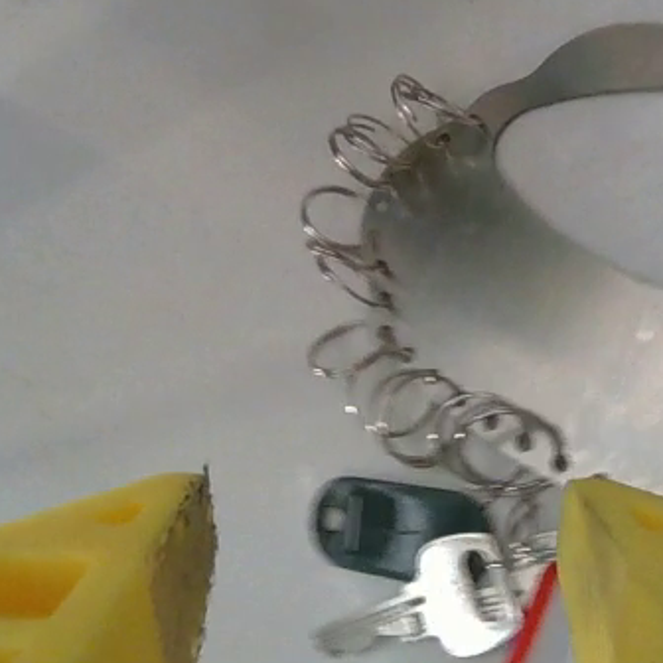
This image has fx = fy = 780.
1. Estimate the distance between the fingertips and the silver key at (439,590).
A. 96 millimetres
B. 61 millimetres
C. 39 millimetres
A.
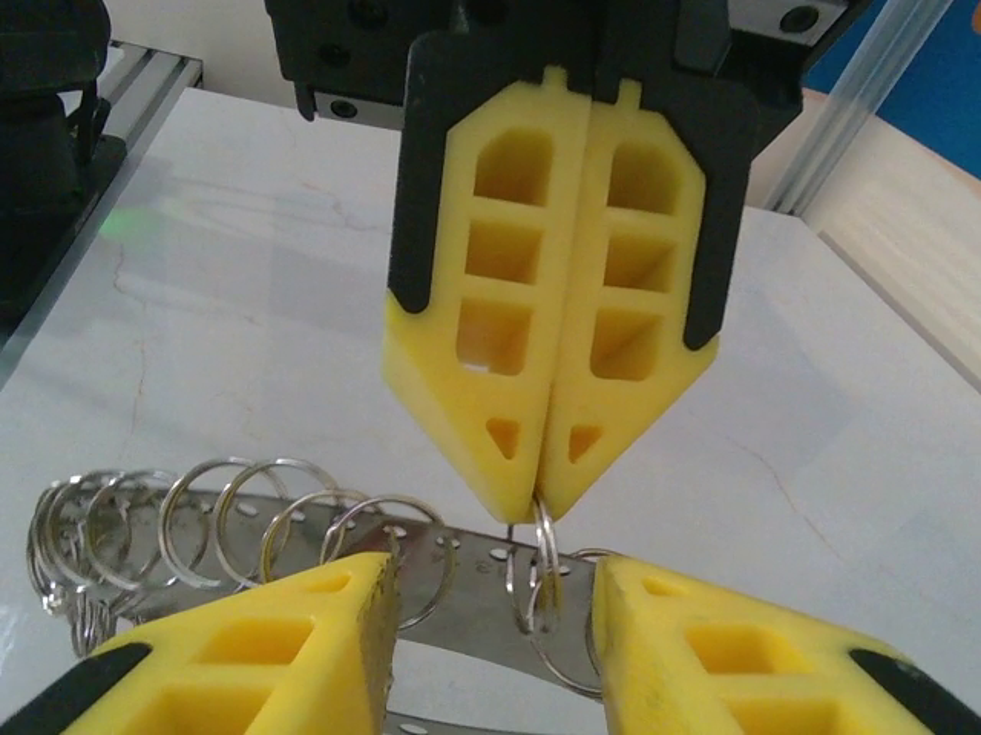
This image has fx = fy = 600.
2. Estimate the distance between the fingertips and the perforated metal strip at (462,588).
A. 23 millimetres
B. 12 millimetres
B.
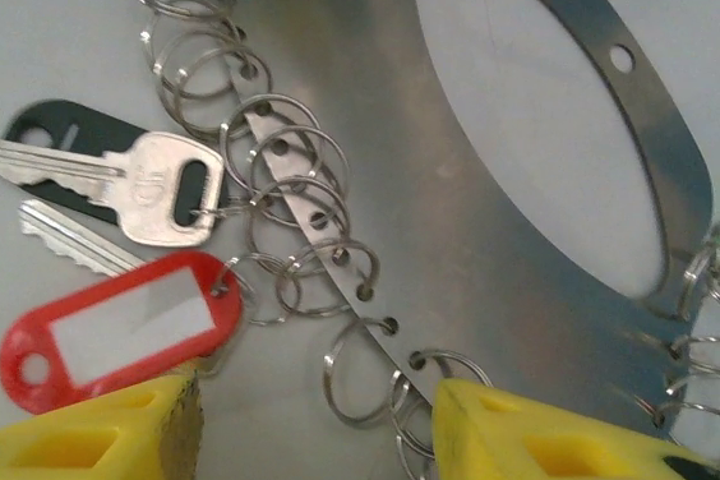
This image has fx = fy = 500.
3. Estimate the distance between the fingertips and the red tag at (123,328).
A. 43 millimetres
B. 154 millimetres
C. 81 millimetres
A.
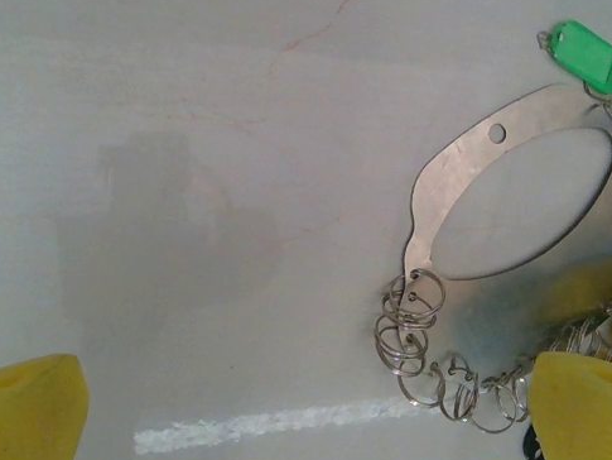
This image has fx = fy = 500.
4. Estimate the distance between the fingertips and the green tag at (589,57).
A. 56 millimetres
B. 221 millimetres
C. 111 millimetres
B.
